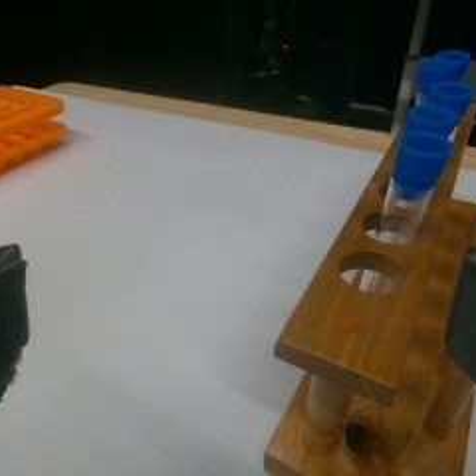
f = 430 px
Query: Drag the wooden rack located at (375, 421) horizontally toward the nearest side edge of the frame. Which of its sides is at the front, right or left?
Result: right
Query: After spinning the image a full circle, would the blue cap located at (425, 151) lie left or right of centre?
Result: right
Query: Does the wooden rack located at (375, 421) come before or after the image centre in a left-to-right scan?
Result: after
